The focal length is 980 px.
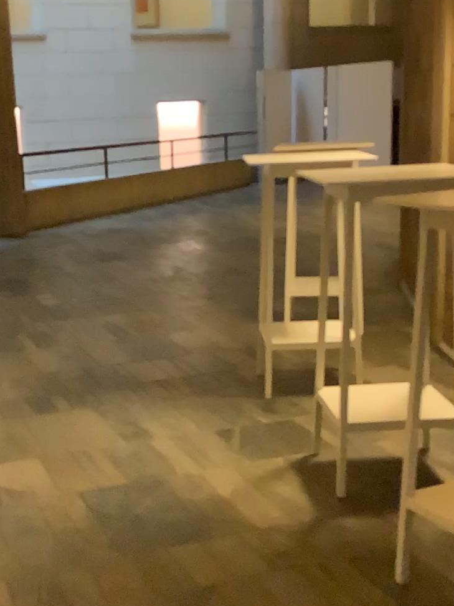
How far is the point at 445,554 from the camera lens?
9.53 ft

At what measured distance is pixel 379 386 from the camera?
13.2 ft

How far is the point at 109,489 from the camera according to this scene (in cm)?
376

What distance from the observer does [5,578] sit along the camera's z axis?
3054 millimetres

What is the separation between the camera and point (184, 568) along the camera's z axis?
3114mm

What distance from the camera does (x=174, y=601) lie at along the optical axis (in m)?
2.91

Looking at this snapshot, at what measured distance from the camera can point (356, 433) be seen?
150 inches

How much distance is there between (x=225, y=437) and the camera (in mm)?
4292
